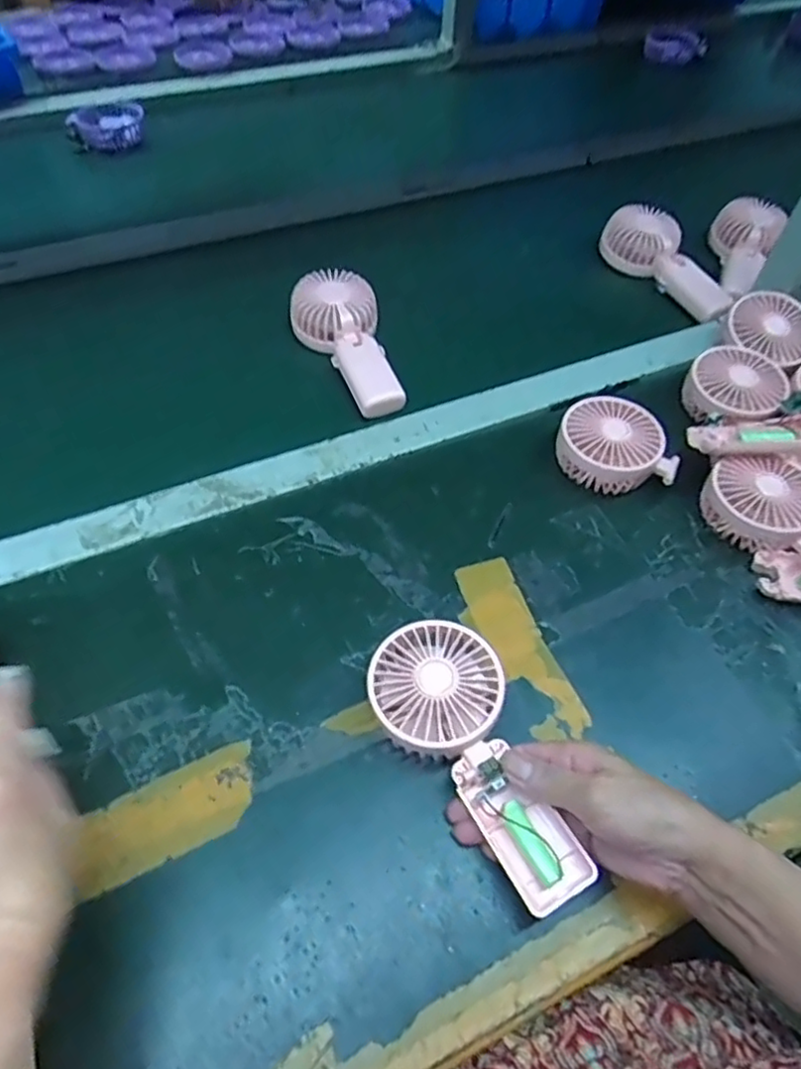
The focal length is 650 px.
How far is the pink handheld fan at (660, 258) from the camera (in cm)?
73.0
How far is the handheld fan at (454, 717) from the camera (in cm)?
40.8
